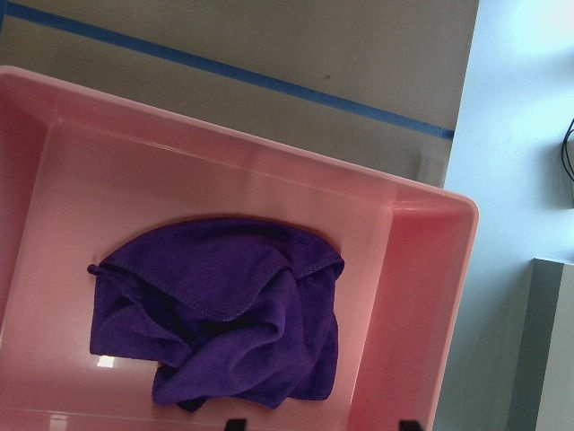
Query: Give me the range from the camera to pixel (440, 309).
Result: 12.4 inches
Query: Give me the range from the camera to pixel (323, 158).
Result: 10.5 inches
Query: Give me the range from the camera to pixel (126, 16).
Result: 12.8 inches
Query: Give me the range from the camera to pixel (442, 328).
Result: 12.1 inches
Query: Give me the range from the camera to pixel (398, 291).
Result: 14.4 inches
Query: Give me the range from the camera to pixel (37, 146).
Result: 11.8 inches
